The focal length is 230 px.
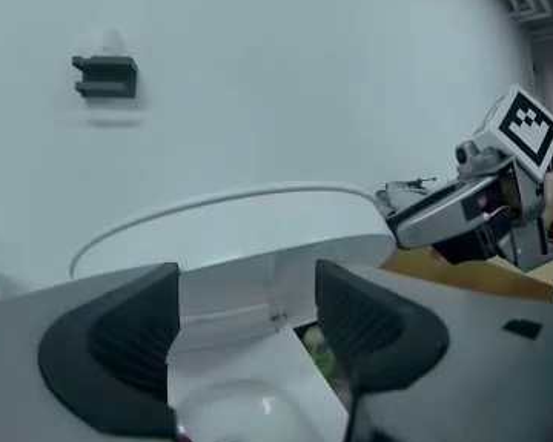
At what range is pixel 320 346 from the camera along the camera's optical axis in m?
1.025

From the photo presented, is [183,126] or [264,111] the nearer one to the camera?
[183,126]

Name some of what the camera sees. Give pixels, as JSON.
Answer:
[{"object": "white ceramic toilet bowl", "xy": [238, 441]}]

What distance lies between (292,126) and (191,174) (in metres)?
0.384

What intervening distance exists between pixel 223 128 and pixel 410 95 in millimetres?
930

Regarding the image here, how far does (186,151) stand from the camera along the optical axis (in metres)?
0.649

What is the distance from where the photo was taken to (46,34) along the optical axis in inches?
13.32

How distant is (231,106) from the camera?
654 millimetres

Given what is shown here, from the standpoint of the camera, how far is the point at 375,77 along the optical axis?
83.3 centimetres

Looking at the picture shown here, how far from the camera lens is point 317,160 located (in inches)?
33.06

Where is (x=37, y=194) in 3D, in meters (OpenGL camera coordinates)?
(-0.730, 0.029, -0.507)

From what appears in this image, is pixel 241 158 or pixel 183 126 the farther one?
pixel 241 158

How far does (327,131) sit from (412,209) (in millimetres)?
650

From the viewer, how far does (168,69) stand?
538mm

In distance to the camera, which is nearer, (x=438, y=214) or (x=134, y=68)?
(x=438, y=214)

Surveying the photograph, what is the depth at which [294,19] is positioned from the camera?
0.622 m

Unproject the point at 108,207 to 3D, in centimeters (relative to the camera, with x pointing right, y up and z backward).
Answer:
(-51.2, 1.4, -61.3)

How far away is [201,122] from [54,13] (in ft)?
2.035
